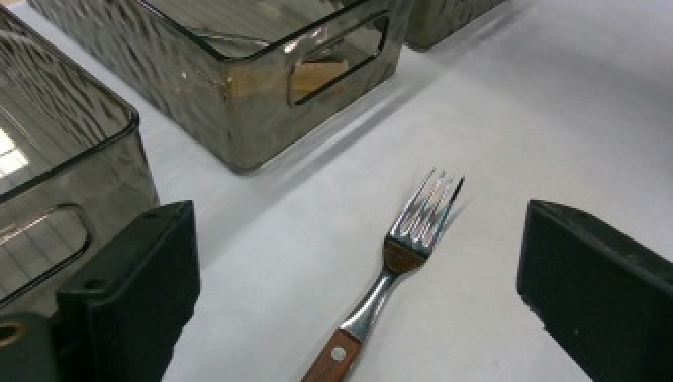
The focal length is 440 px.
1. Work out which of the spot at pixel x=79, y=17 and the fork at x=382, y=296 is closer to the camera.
The fork at x=382, y=296.
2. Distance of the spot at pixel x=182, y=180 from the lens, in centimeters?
24.0 centimeters.
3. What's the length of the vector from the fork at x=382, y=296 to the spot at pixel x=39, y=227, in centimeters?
16.9 centimeters.
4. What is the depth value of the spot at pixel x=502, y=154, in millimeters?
280 millimeters.
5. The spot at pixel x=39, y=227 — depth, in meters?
0.208 meters.
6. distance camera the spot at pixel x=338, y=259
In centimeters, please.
21.9 centimeters.
